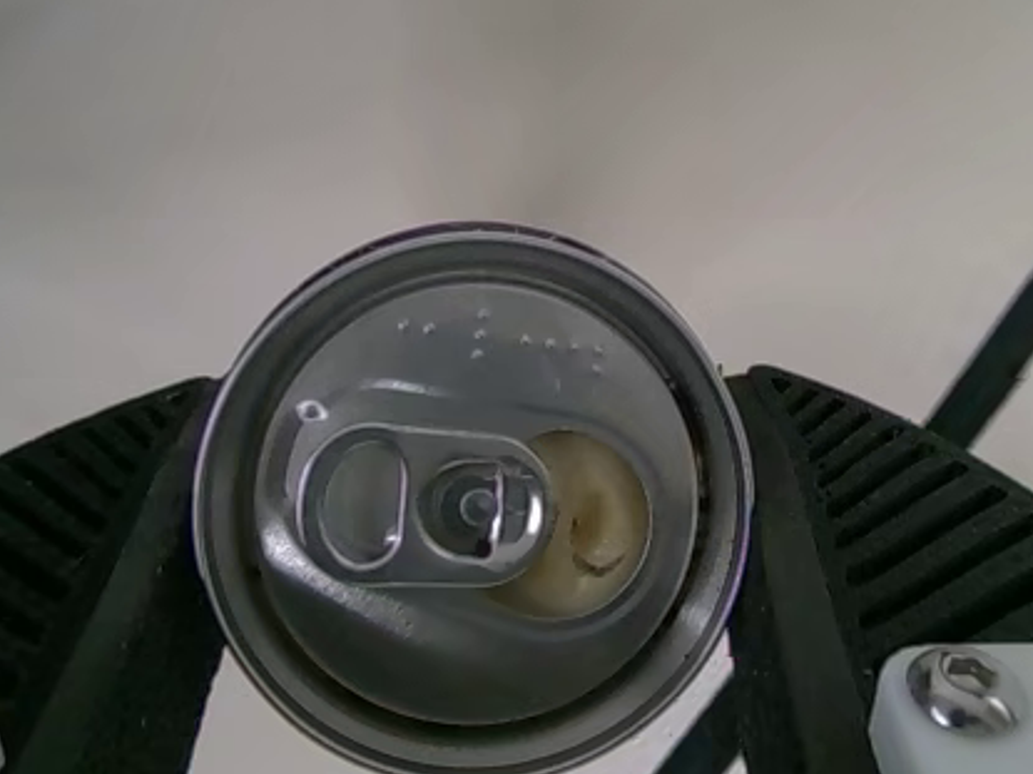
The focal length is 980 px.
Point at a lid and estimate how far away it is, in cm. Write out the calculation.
Pixel: (471, 494)
Endpoints: (195, 503), (747, 503)
Size in the image = 747 - 195 = 552 px
Real size ≈ 5.5 cm
Distance from the camera = focal length × real size / size in the image = 980 × 5.5 / 552 = 9.8 cm
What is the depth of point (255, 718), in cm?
31.9
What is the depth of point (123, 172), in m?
0.33
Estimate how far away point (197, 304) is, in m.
0.33
